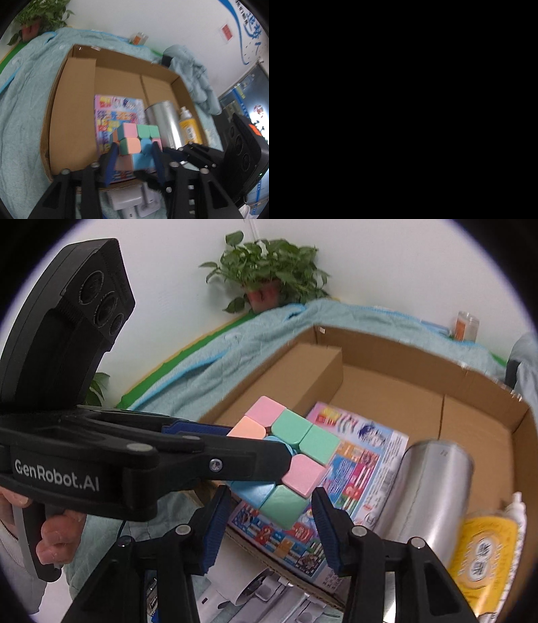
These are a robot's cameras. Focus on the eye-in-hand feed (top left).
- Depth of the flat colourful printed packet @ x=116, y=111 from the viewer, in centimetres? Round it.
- approx. 24 cm
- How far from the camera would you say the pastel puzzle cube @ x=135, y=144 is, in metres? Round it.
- approx. 0.11 m
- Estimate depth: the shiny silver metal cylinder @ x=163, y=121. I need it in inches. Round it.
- approx. 9 in
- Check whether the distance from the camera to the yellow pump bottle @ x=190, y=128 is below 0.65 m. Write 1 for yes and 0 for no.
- 1
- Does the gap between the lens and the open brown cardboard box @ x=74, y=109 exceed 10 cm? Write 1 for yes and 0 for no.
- 1
